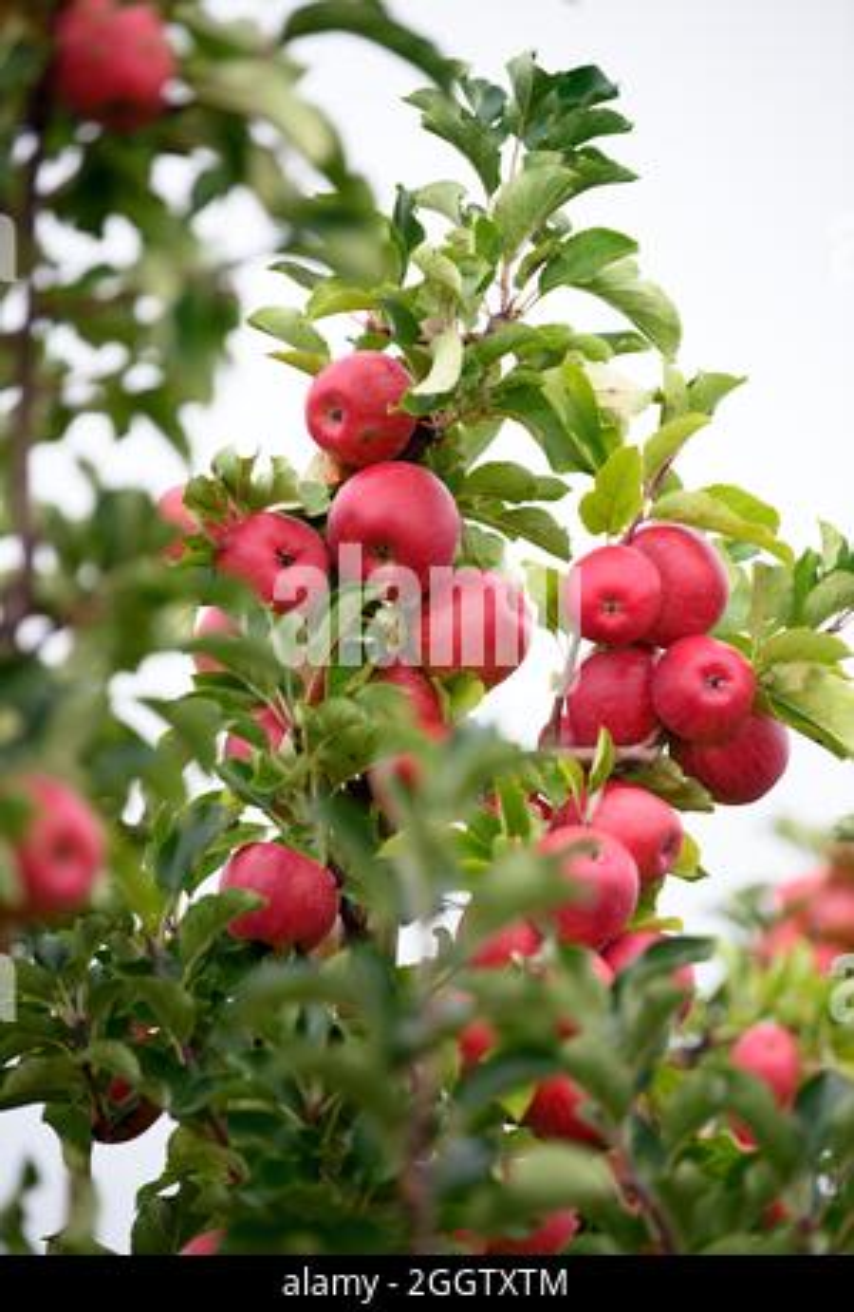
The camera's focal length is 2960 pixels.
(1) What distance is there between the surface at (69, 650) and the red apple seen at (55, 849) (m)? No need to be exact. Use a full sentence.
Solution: From the surface at (69, 650) to the red apple seen at (55, 849) it is 0.1 meters.
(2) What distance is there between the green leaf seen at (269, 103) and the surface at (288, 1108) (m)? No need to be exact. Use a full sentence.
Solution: From the green leaf seen at (269, 103) to the surface at (288, 1108) it is 0.7 meters.
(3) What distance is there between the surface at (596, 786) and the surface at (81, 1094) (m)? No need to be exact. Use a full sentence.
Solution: From the surface at (596, 786) to the surface at (81, 1094) it is 0.5 meters.
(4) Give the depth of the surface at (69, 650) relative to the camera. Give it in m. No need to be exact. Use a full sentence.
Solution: The camera is separated from the surface at (69, 650) by 1.4 meters.
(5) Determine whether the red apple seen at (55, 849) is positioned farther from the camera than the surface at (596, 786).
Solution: No
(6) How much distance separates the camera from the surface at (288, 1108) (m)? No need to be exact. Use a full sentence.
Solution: From the viewpoint of this photo, the surface at (288, 1108) is 2.0 meters away.
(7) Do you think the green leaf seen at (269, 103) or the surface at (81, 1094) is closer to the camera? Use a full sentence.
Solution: Depth-wise, of the green leaf seen at (269, 103) and the surface at (81, 1094), the nearer is the green leaf seen at (269, 103).
